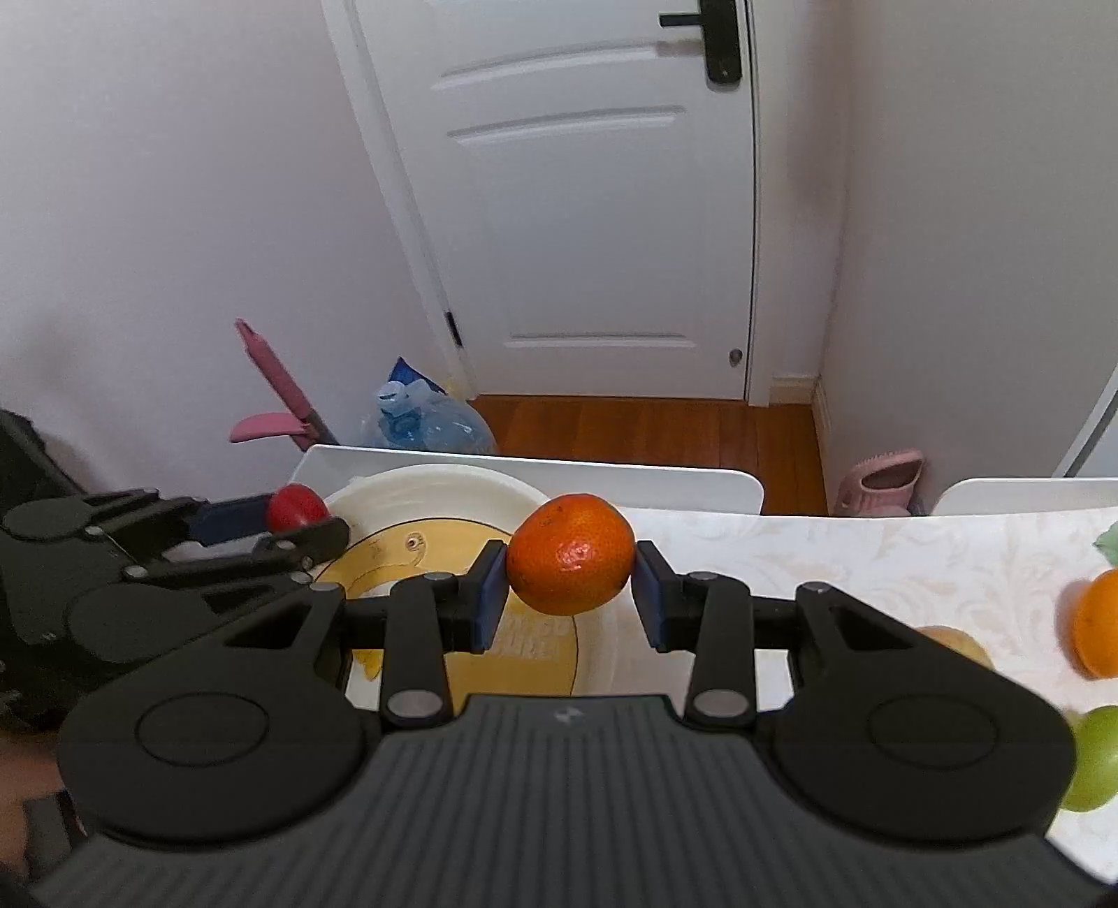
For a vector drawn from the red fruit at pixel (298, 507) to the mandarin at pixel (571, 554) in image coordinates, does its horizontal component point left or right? Right.
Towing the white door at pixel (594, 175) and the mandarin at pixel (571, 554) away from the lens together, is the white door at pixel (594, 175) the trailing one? No.
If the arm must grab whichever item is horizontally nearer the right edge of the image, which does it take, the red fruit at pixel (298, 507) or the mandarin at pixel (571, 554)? The mandarin.
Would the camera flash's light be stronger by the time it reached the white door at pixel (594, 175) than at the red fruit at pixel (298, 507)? No.
